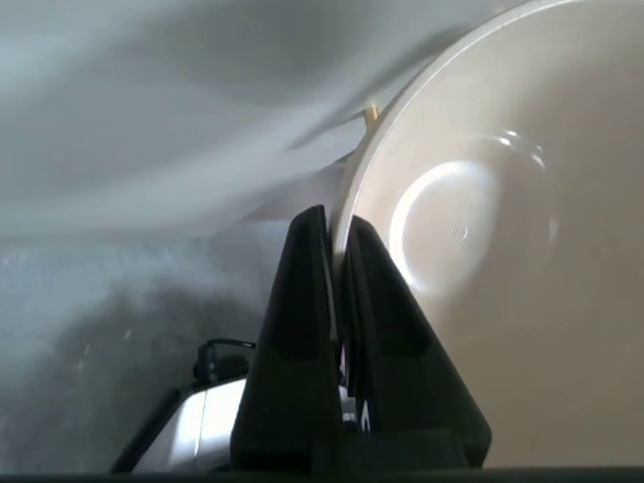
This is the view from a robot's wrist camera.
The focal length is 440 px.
If I'm looking through this camera, how far away is the bowl located at 542,242, in inches? Answer: around 7.6 inches
From where this photo was taken, how far away is the surface at 475,322, in inches? Answer: around 7.5 inches
How far is the surface at 42,431 from me, looking through this camera, in inches? Answer: around 23.9 inches
Of the two, the surface at 44,309 and the surface at 593,356, which one is farther back? Answer: the surface at 44,309
What is the distance between the camera and the surface at 212,293, in inches? Answer: around 30.4 inches
how far apart the bowl located at 542,242 and the surface at 15,332
Report lengths in inches. Answer: around 27.2 inches
